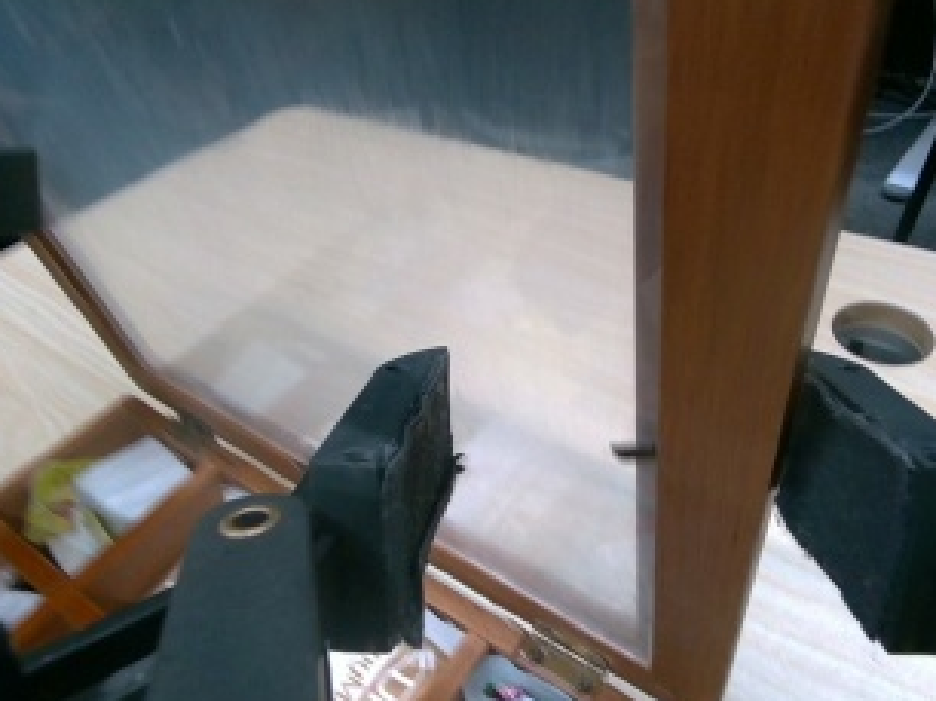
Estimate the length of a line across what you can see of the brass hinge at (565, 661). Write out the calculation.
Physical size ≈ 2.4 cm
Edges: (525, 640), (603, 682)
Size in pixels = √((603 − 525)² + (682 − 640)²) = 89 px
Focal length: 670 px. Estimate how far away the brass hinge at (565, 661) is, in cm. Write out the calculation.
Depth = focal length × physical size ÷ size in pixels = 670 × 2.4 ÷ 89 = 18.1 cm
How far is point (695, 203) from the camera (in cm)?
6.2
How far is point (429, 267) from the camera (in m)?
0.10
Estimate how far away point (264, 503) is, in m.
0.07
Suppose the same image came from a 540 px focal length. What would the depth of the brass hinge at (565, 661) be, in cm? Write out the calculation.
Depth = focal length × physical size ÷ size in pixels = 540 × 2.4 ÷ 89 = 14.6 cm
